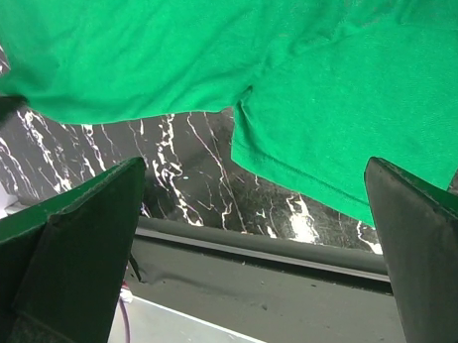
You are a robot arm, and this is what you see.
[request] Tool tip moves 10 inches along its heading. Still short of the green cloth at (312, 1) afterwards? (yes/no)
[reply] no
[request] Is the green cloth at (312, 1) right of the gripper or left of it?
[reply] right
